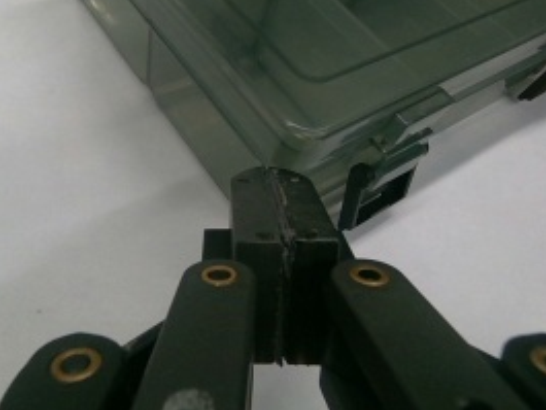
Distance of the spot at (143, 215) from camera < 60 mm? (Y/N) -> N.
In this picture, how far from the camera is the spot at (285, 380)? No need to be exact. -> 117 mm.
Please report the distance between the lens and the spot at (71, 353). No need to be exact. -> 56 mm.
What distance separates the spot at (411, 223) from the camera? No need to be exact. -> 156 mm.
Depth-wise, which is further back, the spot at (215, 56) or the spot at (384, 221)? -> The spot at (384, 221).
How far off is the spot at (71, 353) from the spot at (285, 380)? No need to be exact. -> 72 mm.
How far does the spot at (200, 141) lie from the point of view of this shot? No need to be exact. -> 138 mm.
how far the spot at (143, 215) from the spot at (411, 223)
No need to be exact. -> 88 mm.
